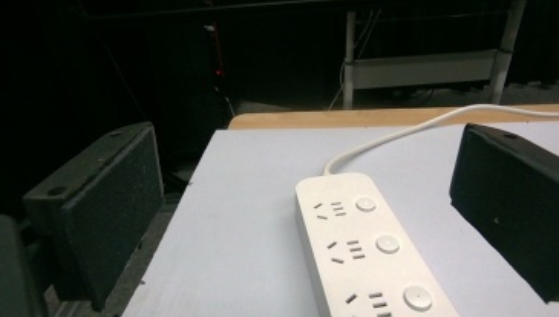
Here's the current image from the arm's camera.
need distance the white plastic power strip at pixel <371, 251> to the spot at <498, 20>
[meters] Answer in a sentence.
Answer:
The real-world distance between the white plastic power strip at pixel <371, 251> and the spot at <498, 20> is approximately 2.36 m.
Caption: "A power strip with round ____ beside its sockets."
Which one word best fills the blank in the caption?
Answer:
Buttons
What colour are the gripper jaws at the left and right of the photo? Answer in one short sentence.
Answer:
The gripper jaws are black.
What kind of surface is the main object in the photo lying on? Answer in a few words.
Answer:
A flat, pale tabletop
